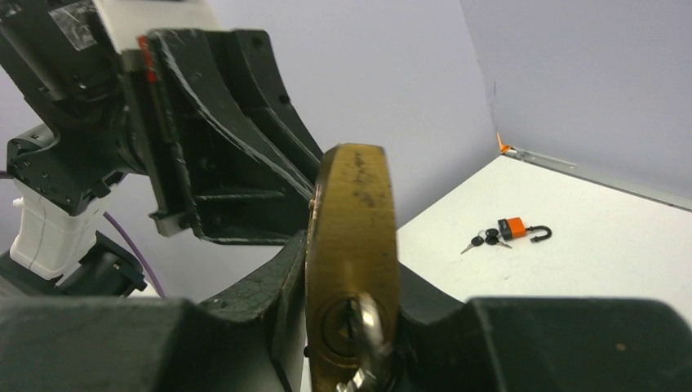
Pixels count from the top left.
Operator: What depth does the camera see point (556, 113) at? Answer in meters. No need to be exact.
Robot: 0.74 m
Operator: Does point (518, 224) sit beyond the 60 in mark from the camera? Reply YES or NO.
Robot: NO
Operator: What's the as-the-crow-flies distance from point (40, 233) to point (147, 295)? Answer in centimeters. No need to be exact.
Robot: 19 cm
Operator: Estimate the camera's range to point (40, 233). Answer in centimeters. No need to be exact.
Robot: 33 cm
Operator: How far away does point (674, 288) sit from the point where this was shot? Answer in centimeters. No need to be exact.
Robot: 49 cm
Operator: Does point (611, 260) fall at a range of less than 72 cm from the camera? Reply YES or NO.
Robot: YES
